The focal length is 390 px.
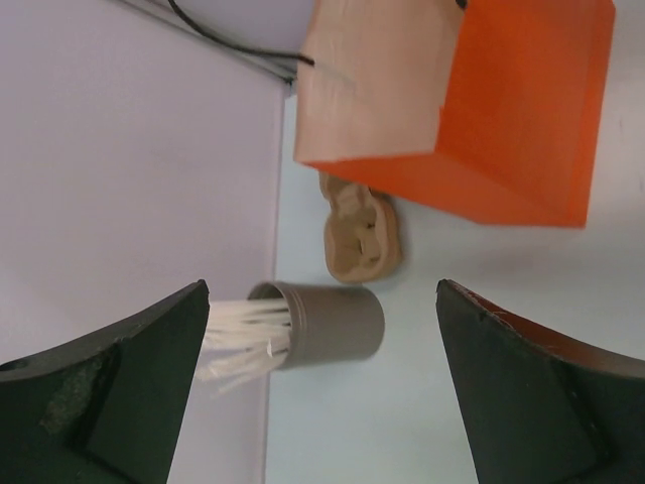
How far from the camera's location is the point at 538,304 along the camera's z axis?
38.7 centimetres

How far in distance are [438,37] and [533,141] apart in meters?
0.111

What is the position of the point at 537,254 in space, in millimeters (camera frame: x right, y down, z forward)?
(212, 10, 393)

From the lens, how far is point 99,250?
564 millimetres

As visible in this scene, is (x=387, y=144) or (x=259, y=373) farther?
(x=259, y=373)

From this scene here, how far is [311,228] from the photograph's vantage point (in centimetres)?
66.4

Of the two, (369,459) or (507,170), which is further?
(369,459)

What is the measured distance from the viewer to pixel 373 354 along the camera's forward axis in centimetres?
53.4

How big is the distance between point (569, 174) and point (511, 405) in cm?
29.3

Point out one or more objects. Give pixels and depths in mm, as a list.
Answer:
- bag [524, 111]: 240 mm

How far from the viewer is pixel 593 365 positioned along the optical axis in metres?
0.071

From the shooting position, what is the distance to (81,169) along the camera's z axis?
55.6cm

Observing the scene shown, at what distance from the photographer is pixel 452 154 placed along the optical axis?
0.194 m

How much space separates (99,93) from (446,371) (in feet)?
2.020

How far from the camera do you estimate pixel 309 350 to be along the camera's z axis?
448 mm

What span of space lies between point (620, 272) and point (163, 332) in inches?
15.02

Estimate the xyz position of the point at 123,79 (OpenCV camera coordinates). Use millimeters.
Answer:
(-313, -256, 602)

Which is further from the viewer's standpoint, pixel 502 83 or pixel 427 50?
pixel 502 83
